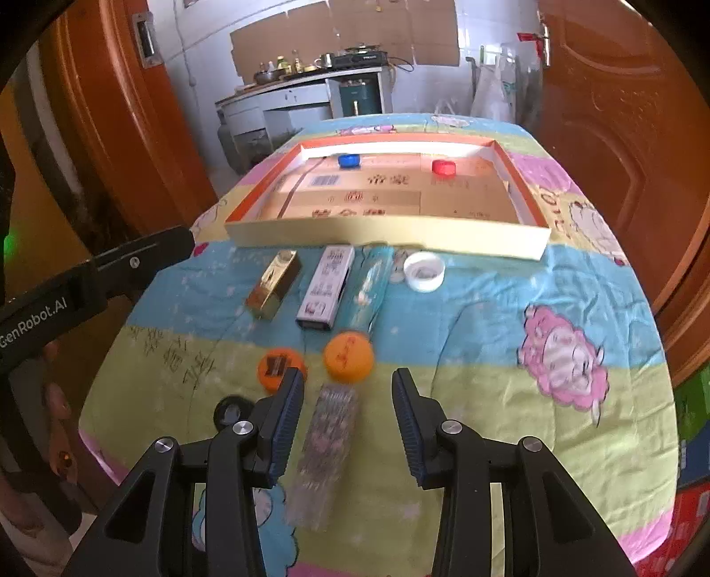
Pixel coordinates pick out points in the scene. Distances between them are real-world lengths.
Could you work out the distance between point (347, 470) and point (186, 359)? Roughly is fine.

about 6 in

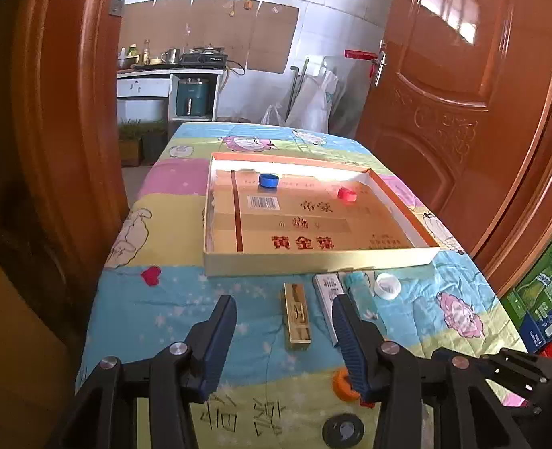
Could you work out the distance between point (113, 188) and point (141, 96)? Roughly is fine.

about 62 in

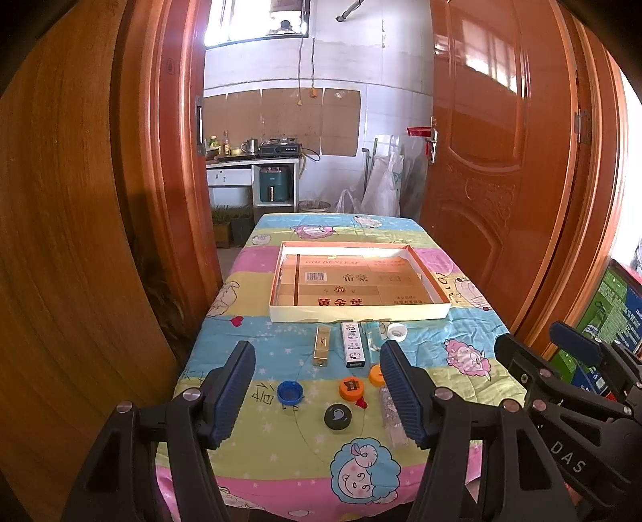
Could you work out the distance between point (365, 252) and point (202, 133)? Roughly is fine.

about 17 in

